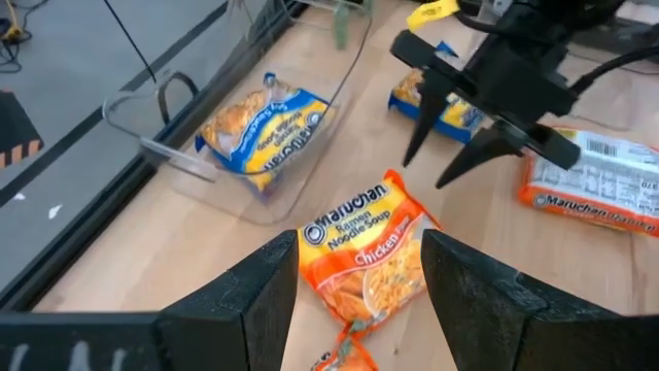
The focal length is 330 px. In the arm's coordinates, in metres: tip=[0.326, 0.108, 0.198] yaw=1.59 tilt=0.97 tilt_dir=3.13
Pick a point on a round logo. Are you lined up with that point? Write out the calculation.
Round logo: at (314, 233)
Going straight down, the gripper lands at: (338, 347)
Error right in the image: about -0.020 m
Error up in the image: about 0.092 m
Image right, in the arm's axes = (cos(yaw), sin(yaw)) = (cos(1.59), sin(1.59)) = (-0.019, 1.000)
Image up, in the arm's axes = (-sin(yaw), cos(yaw)) = (-1.000, -0.019)
Move = error right * image right + error up * image up = -0.020 * (-0.019, 1.000) + 0.092 * (-1.000, -0.019) = (-0.092, -0.022) m
Goal = tip + move = (0.326, 0.108) + (-0.092, -0.022) = (0.234, 0.086) m
Length of the move = sqrt((-0.092)^2 + (-0.022)^2) = 0.095 m
Lined up (within 0.02 m)? 0.095 >= 0.02, so no
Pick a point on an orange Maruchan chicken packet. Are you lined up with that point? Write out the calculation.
Orange Maruchan chicken packet: at (360, 242)
Going straight down, the gripper lands at: (338, 347)
Error right in the image: about 0.020 m
Error up in the image: about 0.084 m
Image right, in the arm's axes = (cos(yaw), sin(yaw)) = (cos(1.59), sin(1.59)) = (-0.019, 1.000)
Image up, in the arm's axes = (-sin(yaw), cos(yaw)) = (-1.000, -0.019)
Move = error right * image right + error up * image up = 0.020 * (-0.019, 1.000) + 0.084 * (-1.000, -0.019) = (-0.084, 0.018) m
Goal = tip + move = (0.326, 0.108) + (-0.084, 0.018) = (0.242, 0.126) m
Length of the move = sqrt((-0.084)^2 + 0.018^2) = 0.086 m
Lined up (within 0.02 m)? 0.086 >= 0.02, so no
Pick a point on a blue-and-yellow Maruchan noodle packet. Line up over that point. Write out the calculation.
Blue-and-yellow Maruchan noodle packet: at (257, 133)
Going straight down, the gripper lands at: (338, 347)
Error right in the image: about -0.083 m
Error up in the image: about 0.204 m
Image right, in the arm's axes = (cos(yaw), sin(yaw)) = (cos(1.59), sin(1.59)) = (-0.019, 1.000)
Image up, in the arm's axes = (-sin(yaw), cos(yaw)) = (-1.000, -0.019)
Move = error right * image right + error up * image up = -0.083 * (-0.019, 1.000) + 0.204 * (-1.000, -0.019) = (-0.202, -0.087) m
Goal = tip + move = (0.326, 0.108) + (-0.202, -0.087) = (0.124, 0.021) m
Length of the move = sqrt((-0.202)^2 + (-0.087)^2) = 0.220 m
Already lined up (within 0.02 m)? 0.220 >= 0.02, so no
